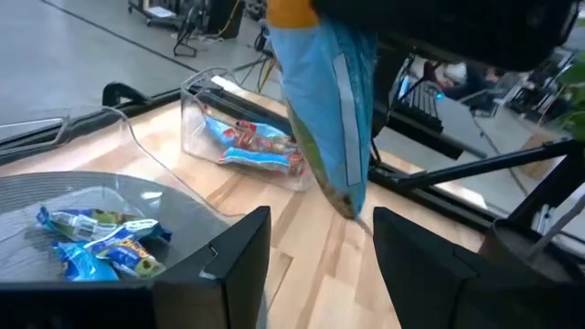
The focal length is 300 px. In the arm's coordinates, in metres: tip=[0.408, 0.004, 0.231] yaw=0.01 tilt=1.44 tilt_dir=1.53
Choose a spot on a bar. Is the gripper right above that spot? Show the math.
Bar: pixel (330, 100)
Where the gripper would land: (322, 218)
Error right in the picture ≈ -0.017 m, after correcting for the viewing angle (in raw pixels, the point is right of the landing spot)
Error up in the picture ≈ -0.009 m, after correcting for the viewing angle (in raw pixels, the point is above the landing spot)
Picture right, in the arm's axes = (cos(yaw), sin(yaw)) = (cos(0.01), sin(0.01)) = (1.000, 0.010)
Picture up, in the arm's axes = (-sin(yaw), cos(yaw)) = (-0.010, 1.000)
Move = error right * picture right + error up * picture up = -0.017 * (1.000, 0.010) + (-0.009) * (-0.010, 1.000) = (-0.017, -0.009) m
Target = tip + move = (0.408, 0.004) + (-0.017, -0.009) = (0.391, -0.005) m
Length of the move = sqrt((-0.017)^2 + (-0.009)^2) = 0.019 m
Lined up (within 0.02 m)? 0.019 < 0.02, so yes
